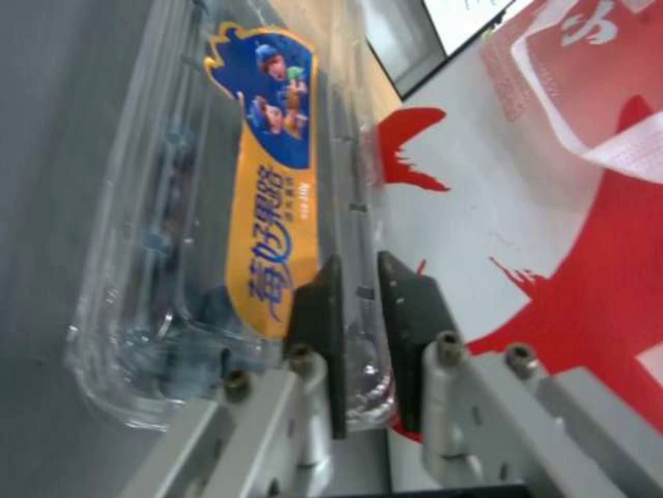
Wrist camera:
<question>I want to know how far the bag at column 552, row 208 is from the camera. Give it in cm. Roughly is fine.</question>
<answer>21cm</answer>
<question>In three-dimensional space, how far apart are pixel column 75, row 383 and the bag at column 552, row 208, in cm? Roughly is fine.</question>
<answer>24cm</answer>
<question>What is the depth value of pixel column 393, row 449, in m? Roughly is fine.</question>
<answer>0.22m</answer>
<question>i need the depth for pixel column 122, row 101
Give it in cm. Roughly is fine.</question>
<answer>14cm</answer>
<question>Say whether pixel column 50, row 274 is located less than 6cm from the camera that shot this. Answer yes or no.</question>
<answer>no</answer>
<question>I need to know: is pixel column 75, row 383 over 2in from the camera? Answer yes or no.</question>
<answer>yes</answer>
